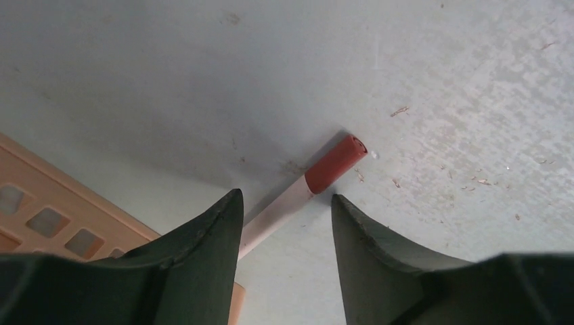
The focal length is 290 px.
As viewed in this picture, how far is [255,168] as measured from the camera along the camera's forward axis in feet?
0.485

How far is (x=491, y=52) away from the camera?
10.6 centimetres

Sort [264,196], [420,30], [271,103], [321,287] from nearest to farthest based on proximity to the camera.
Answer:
1. [420,30]
2. [271,103]
3. [264,196]
4. [321,287]

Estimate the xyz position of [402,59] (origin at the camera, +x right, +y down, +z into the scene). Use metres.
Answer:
(0.044, -0.040, 0.111)

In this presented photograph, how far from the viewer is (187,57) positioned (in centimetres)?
12.2

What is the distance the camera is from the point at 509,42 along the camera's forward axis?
104mm

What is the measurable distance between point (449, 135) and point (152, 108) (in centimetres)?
13.5

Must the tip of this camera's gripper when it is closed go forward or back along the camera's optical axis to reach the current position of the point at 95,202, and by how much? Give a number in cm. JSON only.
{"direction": "forward", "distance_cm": 2.1}

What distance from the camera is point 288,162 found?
143mm

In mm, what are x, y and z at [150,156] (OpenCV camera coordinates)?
(-73, -4, 153)

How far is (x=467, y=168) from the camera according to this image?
132 mm

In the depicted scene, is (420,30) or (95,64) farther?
(95,64)

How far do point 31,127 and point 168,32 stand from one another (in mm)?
100

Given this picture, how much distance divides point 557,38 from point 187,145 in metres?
0.155

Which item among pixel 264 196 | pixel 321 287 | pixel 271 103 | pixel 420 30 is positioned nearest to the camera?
pixel 420 30

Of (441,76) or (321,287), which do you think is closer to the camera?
(441,76)

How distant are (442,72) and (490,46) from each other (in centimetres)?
1.7

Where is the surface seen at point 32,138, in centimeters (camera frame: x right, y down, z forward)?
(-13.9, -1.4, 15.7)

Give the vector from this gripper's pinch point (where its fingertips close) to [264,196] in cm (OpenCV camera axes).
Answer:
(-1.1, 0.0, 0.7)

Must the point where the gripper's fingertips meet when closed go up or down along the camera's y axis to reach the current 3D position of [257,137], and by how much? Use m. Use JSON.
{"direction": "up", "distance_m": 0.030}

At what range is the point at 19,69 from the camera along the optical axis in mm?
135

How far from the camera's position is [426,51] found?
0.357 feet

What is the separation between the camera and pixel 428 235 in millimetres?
156

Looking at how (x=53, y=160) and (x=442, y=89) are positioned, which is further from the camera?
(x=53, y=160)

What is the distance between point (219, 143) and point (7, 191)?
11.1 centimetres

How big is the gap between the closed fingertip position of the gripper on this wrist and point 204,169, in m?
0.045

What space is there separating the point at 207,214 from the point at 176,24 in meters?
0.076
